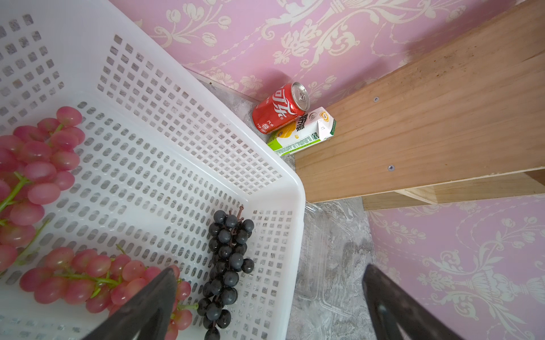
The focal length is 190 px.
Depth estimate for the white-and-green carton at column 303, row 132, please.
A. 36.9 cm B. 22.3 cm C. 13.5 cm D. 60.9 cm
A. 36.9 cm
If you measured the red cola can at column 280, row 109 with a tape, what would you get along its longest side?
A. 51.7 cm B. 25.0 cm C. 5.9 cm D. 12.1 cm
D. 12.1 cm
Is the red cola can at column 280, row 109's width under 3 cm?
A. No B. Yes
A. No
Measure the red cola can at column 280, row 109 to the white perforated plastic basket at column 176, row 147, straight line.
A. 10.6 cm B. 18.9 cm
B. 18.9 cm
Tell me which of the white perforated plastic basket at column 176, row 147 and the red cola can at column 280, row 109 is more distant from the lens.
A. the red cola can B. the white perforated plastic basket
A. the red cola can
